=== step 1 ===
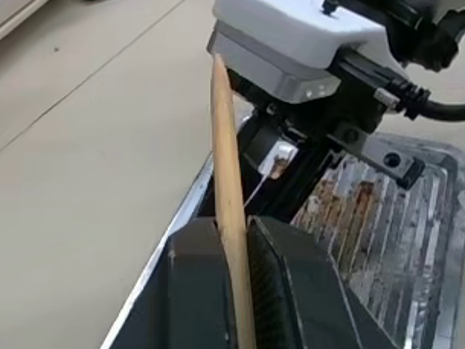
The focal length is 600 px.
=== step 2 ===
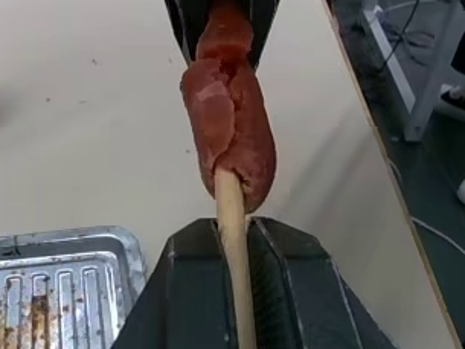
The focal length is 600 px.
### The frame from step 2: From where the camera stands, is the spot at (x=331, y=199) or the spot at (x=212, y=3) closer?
the spot at (x=212, y=3)

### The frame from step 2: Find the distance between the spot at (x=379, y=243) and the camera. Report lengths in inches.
approximately 12.8 in

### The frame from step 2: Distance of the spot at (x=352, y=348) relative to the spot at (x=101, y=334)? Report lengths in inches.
approximately 8.5 in

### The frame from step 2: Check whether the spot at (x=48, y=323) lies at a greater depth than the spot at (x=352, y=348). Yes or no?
yes

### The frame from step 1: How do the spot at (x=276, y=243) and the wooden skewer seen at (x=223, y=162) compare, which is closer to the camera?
the spot at (x=276, y=243)

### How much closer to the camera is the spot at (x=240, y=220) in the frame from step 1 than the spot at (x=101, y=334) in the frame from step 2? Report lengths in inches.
6.5 in

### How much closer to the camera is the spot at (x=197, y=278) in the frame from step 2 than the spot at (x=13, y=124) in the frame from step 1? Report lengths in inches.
12.6 in

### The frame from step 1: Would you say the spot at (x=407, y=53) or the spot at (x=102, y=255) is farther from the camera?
the spot at (x=102, y=255)

